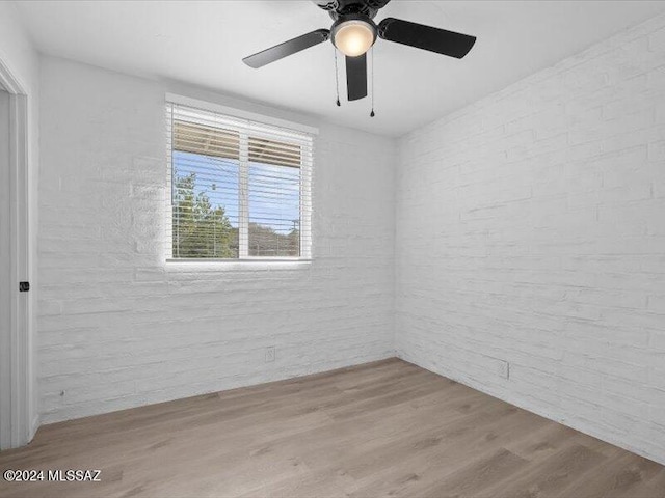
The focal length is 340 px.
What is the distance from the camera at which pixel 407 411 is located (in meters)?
2.48

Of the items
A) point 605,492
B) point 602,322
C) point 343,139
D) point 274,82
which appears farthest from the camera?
point 343,139

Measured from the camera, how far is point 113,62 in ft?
7.61

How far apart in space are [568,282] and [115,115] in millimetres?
3321

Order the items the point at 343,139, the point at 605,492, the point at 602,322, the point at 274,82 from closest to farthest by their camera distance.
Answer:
the point at 605,492 → the point at 602,322 → the point at 274,82 → the point at 343,139

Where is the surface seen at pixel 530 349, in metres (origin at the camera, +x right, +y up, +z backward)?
(1.43, -0.73, -2.47)

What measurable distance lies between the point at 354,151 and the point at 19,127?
2.57 m

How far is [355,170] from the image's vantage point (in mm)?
3521

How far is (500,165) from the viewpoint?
8.89 feet

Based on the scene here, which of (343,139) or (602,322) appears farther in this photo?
(343,139)

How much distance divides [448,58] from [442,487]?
2.53 meters

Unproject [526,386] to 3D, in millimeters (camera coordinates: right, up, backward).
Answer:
(1415, -1005, -2496)

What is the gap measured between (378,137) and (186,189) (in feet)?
6.71

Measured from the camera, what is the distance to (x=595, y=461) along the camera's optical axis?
6.15 feet

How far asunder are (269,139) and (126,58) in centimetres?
117

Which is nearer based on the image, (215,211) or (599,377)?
(599,377)

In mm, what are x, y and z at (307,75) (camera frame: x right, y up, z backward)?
(-185, 1265, -2484)

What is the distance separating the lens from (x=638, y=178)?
6.40 ft

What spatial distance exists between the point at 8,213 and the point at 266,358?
2.00 m

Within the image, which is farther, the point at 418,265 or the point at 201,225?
the point at 418,265

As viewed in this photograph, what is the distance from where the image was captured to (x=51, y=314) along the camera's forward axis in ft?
7.30

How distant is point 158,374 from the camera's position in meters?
2.55

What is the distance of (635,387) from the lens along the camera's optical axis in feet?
6.40
